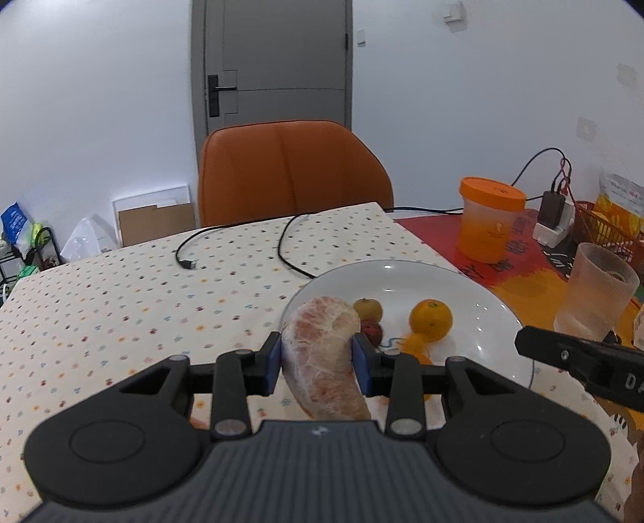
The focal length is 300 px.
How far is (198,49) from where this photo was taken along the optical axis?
3.697 feet

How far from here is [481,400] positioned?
6.3 cm

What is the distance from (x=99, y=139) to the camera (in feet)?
3.82

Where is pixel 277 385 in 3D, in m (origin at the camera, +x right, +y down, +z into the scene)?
(-0.033, 0.090, 0.220)

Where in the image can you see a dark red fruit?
(372, 330)

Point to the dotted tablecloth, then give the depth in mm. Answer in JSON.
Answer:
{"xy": [121, 297], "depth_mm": 309}

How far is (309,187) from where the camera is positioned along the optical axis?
0.68 meters

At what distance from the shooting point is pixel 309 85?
1.43 meters

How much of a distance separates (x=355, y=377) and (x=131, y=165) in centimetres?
167.6

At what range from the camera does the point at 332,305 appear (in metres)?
0.17

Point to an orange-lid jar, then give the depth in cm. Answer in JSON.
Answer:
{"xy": [488, 219], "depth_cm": 35.5}

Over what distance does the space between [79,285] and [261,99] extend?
1407 millimetres

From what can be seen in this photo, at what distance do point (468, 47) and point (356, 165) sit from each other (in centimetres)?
63.7

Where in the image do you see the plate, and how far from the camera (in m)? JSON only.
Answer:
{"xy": [475, 290], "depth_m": 0.267}

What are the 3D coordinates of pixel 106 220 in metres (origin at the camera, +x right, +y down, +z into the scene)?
(-1.214, -0.277, 1.379)

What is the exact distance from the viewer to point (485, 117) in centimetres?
76.2

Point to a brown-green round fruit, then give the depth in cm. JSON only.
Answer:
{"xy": [367, 309], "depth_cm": 25.8}

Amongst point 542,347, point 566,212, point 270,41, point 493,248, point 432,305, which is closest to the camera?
point 542,347

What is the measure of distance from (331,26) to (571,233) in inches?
62.55

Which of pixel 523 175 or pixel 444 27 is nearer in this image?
pixel 523 175

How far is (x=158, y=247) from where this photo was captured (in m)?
0.41

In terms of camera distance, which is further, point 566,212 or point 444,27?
point 444,27
